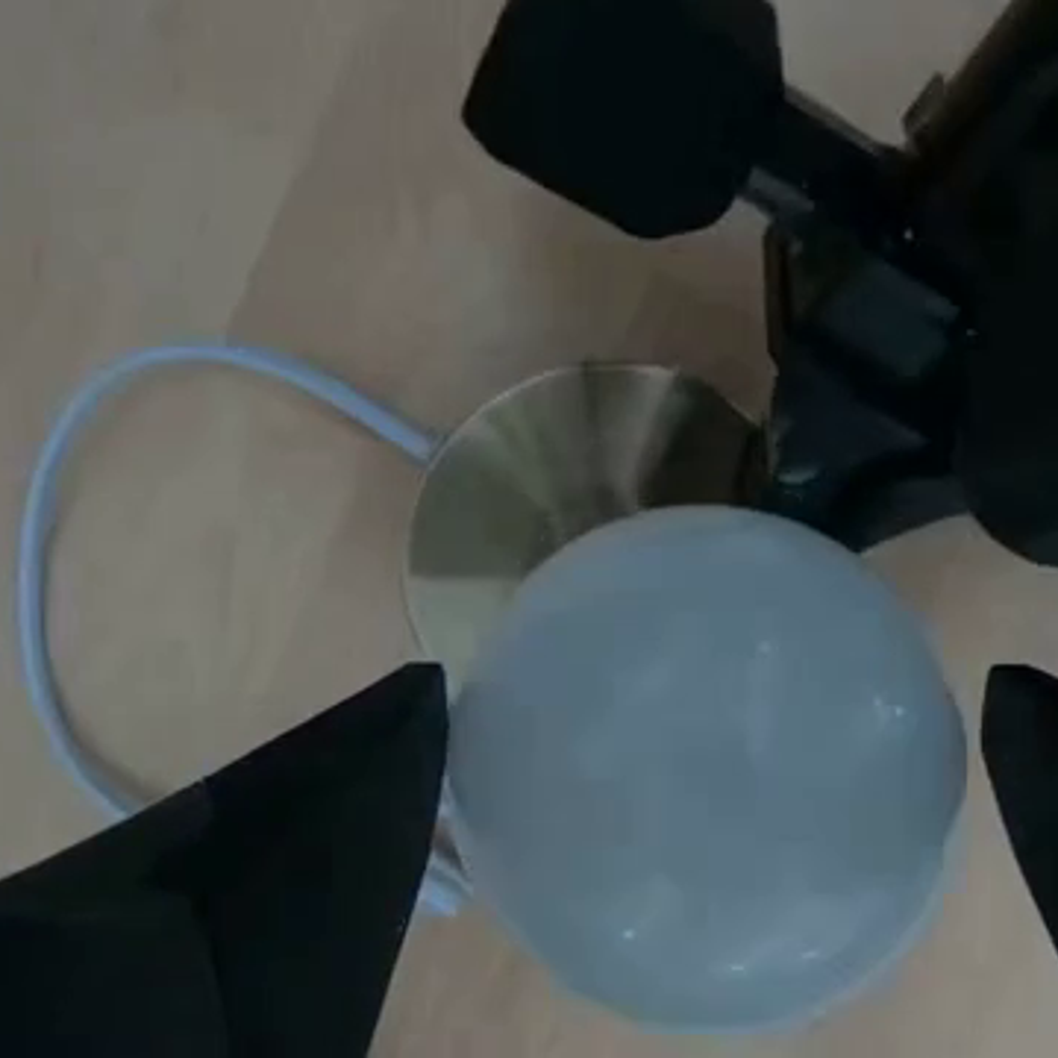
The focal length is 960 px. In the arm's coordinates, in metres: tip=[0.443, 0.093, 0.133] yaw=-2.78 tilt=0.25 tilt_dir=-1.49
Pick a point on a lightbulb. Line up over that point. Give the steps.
Lightbulb: at (709, 747)
Going straight down, the gripper lands at: (713, 697)
Gap right in the picture ≈ -0.002 m
Gap up in the picture ≈ -0.002 m
Picture right, in the arm's axes = (cos(yaw), sin(yaw)) = (cos(-2.78), sin(-2.78)) = (-0.935, -0.354)
Picture up, in the arm's axes = (-sin(yaw), cos(yaw)) = (0.354, -0.935)
Move = gap right * picture right + gap up * picture up = -0.002 * (-0.935, -0.354) + (-0.002) * (0.354, -0.935) = (0.001, 0.003) m
Goal = tip + move = (0.443, 0.093) + (0.001, 0.003) = (0.444, 0.096) m
Distance to move = sqrt(0.001^2 + 0.003^2) = 0.003 m
Already lined up (within 0.02 m)? 0.003 < 0.02, so yes
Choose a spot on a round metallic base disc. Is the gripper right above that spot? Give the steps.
Round metallic base disc: at (603, 442)
Going straight down, the gripper lands at: (713, 697)
Gap right in the picture ≈ -0.006 m
Gap up in the picture ≈ 0.026 m
Picture right, in the arm's axes = (cos(yaw), sin(yaw)) = (cos(-2.78), sin(-2.78)) = (-0.935, -0.354)
Picture up, in the arm's axes = (-sin(yaw), cos(yaw)) = (0.354, -0.935)
Move = gap right * picture right + gap up * picture up = -0.006 * (-0.935, -0.354) + 0.026 * (0.354, -0.935) = (0.015, -0.022) m
Goal = tip + move = (0.443, 0.093) + (0.015, -0.022) = (0.458, 0.071) m
Distance to move = sqrt(0.015^2 + (-0.022)^2) = 0.027 m
Lined up (within 0.02 m)? 0.027 >= 0.02, so no
